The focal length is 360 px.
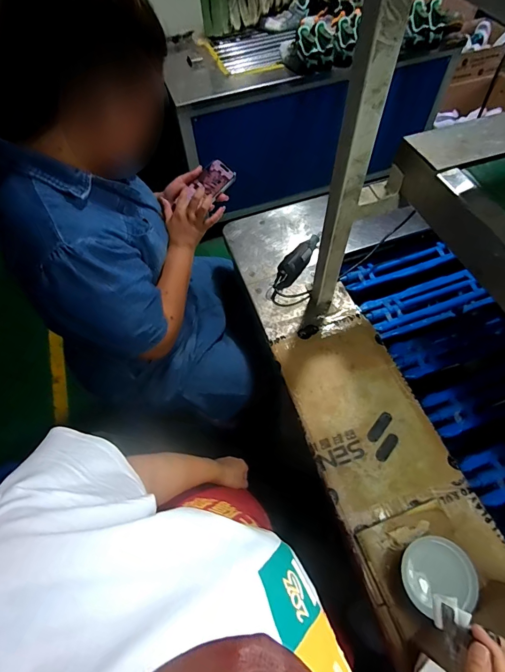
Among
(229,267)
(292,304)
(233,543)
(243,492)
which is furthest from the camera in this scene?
(229,267)

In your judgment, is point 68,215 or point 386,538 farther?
point 386,538

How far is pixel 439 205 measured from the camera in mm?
571

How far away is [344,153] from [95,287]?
44.3 centimetres

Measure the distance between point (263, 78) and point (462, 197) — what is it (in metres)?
1.386

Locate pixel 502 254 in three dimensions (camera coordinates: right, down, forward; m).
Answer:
(0.338, -0.110, 0.484)

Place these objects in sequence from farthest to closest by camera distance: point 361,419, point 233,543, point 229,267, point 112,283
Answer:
point 229,267, point 361,419, point 112,283, point 233,543

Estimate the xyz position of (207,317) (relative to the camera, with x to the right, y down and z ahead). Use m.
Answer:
(-0.131, -0.052, 1.037)

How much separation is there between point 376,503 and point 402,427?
15.8 centimetres

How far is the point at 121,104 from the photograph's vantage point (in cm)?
56.5

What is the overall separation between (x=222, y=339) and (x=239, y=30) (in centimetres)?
161.9

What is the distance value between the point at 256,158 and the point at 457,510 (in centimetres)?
161.6

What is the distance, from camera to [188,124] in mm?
1496

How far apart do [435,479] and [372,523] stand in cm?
14.9

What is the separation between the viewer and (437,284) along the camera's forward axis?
98.6 centimetres

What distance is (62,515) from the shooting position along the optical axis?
200 millimetres

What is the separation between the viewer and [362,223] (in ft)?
3.369

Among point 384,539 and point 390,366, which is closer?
point 384,539

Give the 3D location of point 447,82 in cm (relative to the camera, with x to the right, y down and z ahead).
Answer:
(98.1, -128.2, 180.9)

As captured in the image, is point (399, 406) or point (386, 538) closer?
point (386, 538)

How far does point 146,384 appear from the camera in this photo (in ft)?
2.935

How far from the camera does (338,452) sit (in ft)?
2.335

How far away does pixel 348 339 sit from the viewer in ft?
2.769
